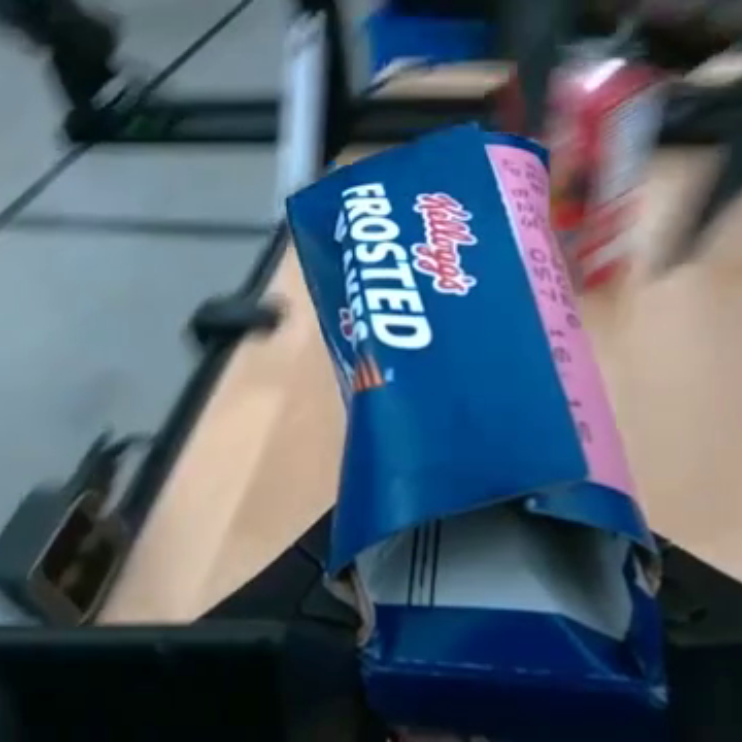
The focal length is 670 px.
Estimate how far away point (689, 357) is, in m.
0.37
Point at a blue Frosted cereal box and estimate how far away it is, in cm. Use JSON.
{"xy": [493, 565], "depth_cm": 7.0}
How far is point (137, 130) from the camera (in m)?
0.64
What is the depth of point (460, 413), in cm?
7.1
